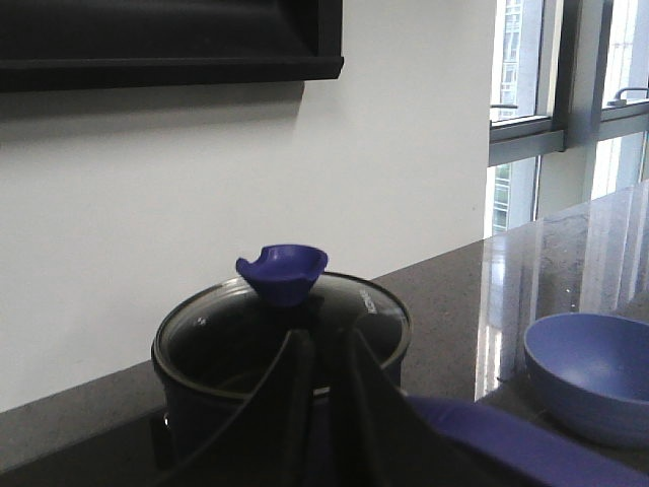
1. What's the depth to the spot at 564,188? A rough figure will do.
170 cm
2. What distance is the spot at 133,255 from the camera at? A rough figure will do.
53 cm
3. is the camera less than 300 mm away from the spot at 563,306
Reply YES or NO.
NO
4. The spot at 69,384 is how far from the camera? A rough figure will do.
52 cm
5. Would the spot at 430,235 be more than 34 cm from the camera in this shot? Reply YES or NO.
YES
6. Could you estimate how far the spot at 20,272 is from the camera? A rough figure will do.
47 cm
